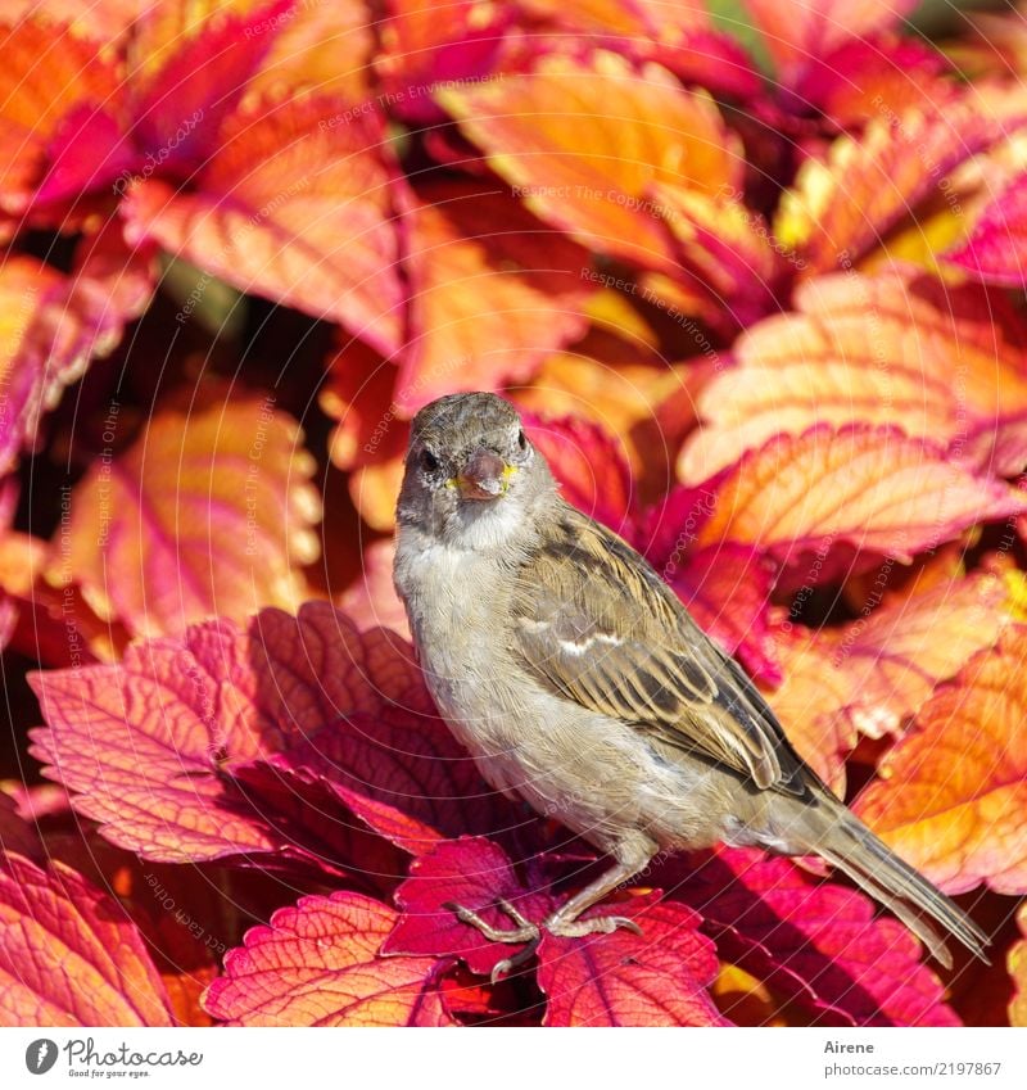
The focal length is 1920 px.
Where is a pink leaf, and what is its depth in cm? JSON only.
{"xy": [811, 941], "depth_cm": 32.2}
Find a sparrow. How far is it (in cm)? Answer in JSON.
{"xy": [600, 686], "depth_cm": 35.4}
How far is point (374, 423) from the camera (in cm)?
37.3
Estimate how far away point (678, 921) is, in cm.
31.8
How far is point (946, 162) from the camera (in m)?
0.380
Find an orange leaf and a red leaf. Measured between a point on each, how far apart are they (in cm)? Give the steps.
Orange leaf: pixel (598, 147), depth ≈ 37.5 cm
Red leaf: pixel (271, 722), depth ≈ 34.3 cm
Offset across the image ≈ 12.5 cm
Depth offset = 37.5 − 34.3 = 3.2 cm
Distance = √(offset across the image² + depth offset²) = √(12.5² + 3.2²) = 12.9 cm
